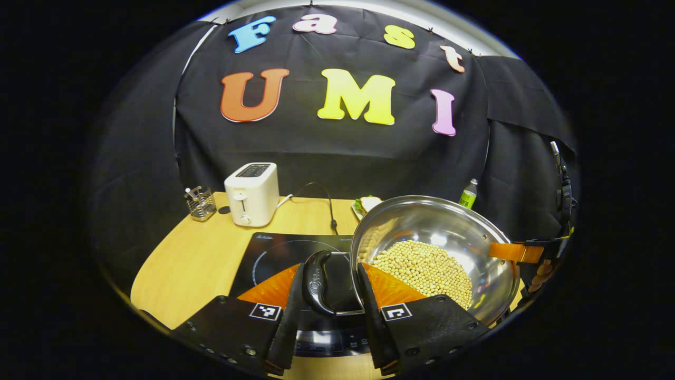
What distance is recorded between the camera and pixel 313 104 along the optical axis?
1.962ft

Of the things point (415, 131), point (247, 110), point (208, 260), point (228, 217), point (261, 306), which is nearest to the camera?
point (261, 306)

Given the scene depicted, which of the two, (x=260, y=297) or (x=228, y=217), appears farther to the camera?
(x=228, y=217)

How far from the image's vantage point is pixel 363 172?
0.73 m

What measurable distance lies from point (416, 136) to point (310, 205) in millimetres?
576

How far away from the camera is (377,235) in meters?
0.23

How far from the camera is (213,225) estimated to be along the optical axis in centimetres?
40.4

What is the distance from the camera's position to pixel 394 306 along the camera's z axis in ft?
0.21

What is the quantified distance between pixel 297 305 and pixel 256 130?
708mm

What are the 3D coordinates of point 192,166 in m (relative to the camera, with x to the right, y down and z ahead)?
(-0.661, -0.139, 0.555)

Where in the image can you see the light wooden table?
[195,258]

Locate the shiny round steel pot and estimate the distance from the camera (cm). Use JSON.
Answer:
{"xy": [437, 248], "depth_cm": 24.4}

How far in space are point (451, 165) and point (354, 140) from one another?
519 millimetres

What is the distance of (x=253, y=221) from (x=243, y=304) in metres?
0.41

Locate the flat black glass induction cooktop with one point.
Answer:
(285, 248)

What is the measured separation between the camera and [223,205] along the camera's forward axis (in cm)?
52.5

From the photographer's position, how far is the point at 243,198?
0.38 m

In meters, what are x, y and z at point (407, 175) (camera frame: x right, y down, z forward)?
(0.334, -0.093, 0.733)

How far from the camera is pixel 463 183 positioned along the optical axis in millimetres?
715

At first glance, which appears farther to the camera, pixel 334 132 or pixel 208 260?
pixel 334 132
